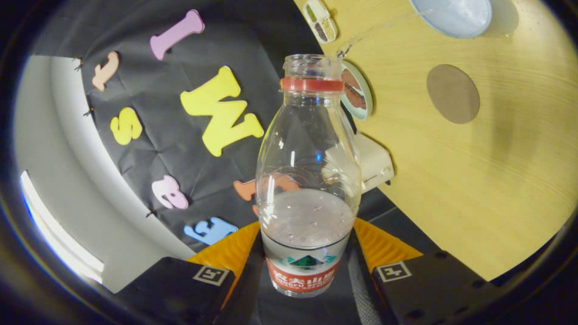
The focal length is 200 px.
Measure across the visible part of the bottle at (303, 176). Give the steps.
Physical span ≈ 5.3 cm
Edge pixels: (255, 176), (360, 176)
Span in the image = 360 − 255 = 105 px
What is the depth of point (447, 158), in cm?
32.5
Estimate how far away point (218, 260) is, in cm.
7.9
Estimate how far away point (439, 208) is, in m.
0.420
